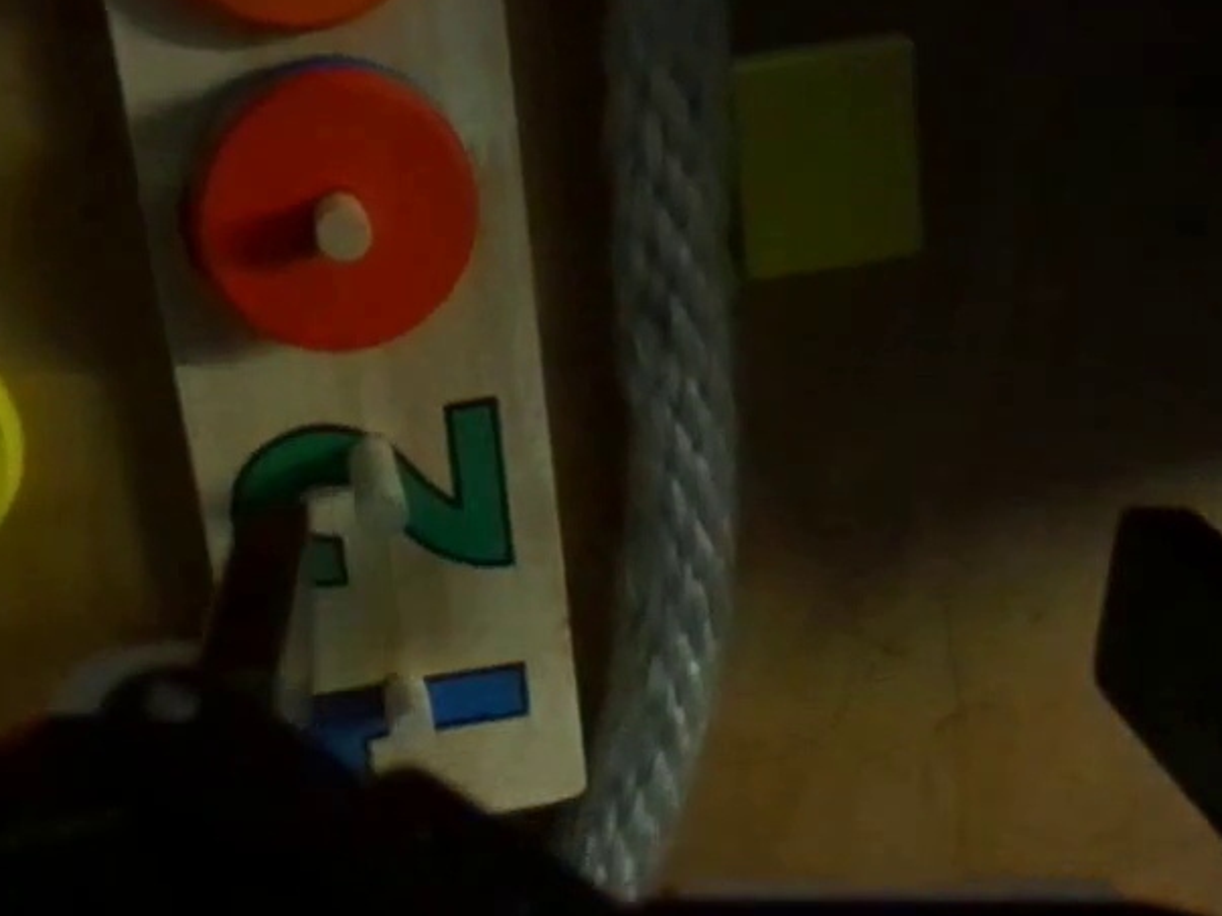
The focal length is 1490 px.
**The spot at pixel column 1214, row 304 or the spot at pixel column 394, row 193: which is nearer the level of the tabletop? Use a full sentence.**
Of the spot at pixel column 1214, row 304 and the spot at pixel column 394, row 193, the spot at pixel column 1214, row 304 is lower.

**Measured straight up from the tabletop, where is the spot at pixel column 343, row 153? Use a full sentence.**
The spot at pixel column 343, row 153 is 1.1 inches above the tabletop.

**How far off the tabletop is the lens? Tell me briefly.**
The lens's height over the tabletop is 8.4 inches.

